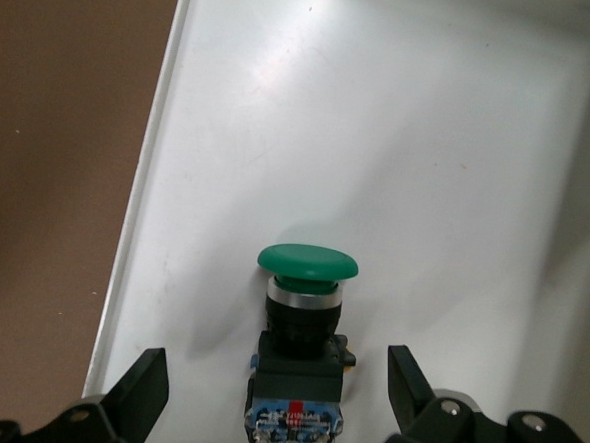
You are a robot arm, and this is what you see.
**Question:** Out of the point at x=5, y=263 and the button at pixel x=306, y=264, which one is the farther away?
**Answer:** point at x=5, y=263

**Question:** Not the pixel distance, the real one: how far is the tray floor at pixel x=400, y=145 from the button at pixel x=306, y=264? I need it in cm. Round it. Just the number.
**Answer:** 7

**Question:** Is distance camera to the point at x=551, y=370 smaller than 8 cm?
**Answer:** no

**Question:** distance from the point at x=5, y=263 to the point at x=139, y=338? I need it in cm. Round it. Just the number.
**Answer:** 14

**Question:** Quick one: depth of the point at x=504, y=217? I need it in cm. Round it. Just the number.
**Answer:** 17

